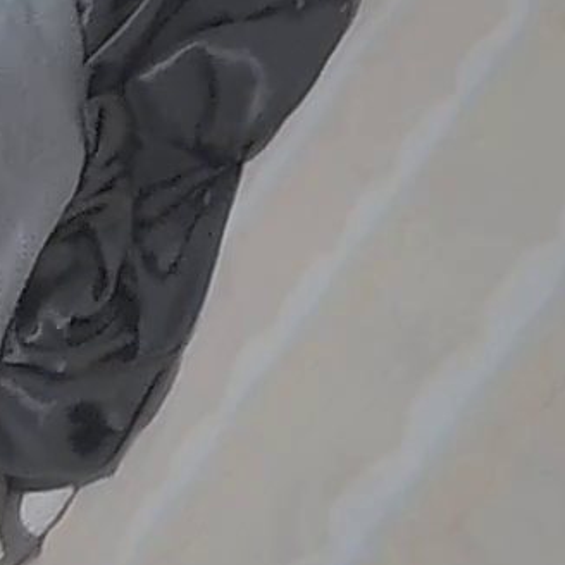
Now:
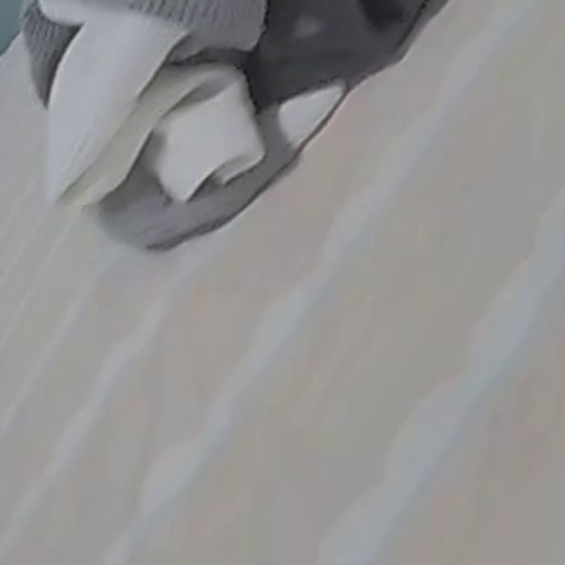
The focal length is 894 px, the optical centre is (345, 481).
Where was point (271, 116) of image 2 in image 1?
[11, 516]
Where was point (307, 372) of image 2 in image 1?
out of view
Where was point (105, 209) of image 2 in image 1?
out of view
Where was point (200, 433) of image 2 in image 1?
out of view
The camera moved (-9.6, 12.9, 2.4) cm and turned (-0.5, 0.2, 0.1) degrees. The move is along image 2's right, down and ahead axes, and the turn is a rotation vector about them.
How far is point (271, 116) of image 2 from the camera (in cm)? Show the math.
In image 1: (11, 516)
Lens distortion: too large to triangulate
Depth by eye ≈ 28.2 cm
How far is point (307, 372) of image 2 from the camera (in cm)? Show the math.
In image 1: out of view, so can't triangulate
Depth by eye ≈ 22.8 cm
